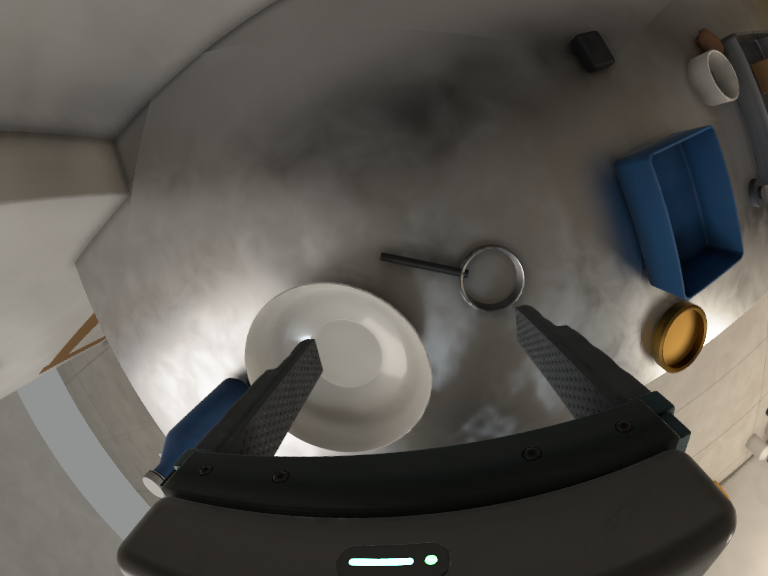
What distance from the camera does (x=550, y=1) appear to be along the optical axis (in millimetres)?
275

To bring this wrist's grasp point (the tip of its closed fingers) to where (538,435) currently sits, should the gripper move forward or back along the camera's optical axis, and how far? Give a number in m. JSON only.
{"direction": "back", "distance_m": 0.139}

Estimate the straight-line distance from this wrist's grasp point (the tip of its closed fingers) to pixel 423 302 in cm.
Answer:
19.1

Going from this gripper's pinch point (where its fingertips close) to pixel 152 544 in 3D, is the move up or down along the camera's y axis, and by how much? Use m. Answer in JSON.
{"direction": "down", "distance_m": 0.021}

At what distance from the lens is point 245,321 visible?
1.407 feet

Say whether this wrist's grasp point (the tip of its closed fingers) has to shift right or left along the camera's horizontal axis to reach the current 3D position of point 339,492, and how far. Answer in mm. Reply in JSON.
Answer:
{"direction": "left", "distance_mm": 30}

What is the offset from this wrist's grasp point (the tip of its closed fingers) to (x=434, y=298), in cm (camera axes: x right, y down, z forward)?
(4.0, -2.1, 18.6)

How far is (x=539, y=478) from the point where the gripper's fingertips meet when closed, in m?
0.152

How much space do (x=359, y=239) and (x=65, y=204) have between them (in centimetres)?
42.5

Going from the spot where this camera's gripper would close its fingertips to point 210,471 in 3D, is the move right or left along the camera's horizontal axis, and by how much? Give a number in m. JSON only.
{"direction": "left", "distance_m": 0.067}

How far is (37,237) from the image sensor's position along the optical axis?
0.954ft

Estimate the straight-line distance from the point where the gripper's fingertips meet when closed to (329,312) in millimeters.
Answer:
211

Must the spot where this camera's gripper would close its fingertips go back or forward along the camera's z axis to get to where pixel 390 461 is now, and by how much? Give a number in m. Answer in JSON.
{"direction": "back", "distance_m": 0.135}

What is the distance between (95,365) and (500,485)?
2731 millimetres

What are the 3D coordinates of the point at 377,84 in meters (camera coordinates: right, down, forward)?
(-0.008, -0.239, 0.336)

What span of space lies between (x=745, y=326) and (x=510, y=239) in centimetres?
218.1

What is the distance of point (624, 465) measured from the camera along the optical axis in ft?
0.158

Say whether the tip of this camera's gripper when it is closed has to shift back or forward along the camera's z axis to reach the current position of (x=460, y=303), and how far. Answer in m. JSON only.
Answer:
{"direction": "forward", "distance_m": 0.183}

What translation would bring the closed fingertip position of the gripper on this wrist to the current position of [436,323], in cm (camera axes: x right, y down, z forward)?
(4.4, 1.0, 19.3)

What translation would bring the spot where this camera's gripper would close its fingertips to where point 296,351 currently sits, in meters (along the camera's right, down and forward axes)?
(-0.073, 0.004, -0.015)
